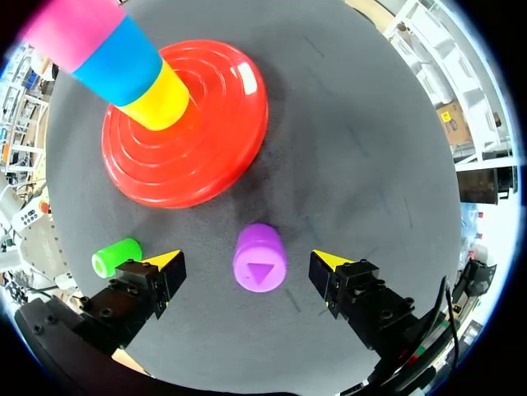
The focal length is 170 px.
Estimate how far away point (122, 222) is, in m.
0.14
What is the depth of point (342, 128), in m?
0.14
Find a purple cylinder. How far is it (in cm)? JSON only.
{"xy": [260, 261], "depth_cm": 9.2}
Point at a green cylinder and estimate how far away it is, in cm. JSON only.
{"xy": [114, 255], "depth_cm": 10.9}
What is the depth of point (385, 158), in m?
0.13
